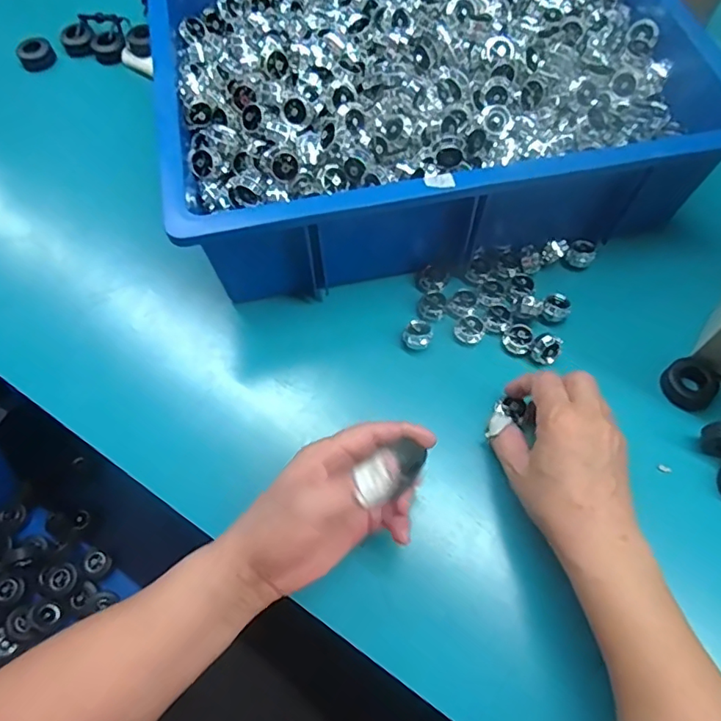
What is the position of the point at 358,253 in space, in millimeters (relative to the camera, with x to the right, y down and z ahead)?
(-2, -86, 441)

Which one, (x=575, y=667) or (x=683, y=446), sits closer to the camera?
(x=575, y=667)

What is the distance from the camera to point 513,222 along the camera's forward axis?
0.44 metres

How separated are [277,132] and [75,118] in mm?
353

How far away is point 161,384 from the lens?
0.44 metres

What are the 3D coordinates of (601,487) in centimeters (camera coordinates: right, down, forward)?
(14.7, 7.9, 32.0)

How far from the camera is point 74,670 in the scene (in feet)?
0.94

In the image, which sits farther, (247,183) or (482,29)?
(482,29)

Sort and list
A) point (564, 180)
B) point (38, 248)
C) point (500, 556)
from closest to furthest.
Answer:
point (500, 556), point (564, 180), point (38, 248)

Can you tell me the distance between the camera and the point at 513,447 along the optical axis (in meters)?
0.37

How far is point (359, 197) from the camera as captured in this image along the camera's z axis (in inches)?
15.13

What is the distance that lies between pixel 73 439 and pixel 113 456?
0.984 feet

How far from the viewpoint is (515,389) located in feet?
1.31

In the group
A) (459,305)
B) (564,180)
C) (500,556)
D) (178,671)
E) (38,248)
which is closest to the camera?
(178,671)

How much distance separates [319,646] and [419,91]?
1.819 ft

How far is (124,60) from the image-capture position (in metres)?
0.65

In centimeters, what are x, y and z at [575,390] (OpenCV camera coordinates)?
(14.9, 2.2, 36.7)

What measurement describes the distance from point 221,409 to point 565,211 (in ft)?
1.07

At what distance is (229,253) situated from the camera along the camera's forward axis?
0.47m

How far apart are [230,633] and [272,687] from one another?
1.043 feet

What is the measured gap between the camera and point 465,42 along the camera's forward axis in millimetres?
466

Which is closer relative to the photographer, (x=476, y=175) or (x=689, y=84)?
(x=476, y=175)

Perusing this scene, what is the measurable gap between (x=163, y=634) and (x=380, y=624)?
0.472 feet
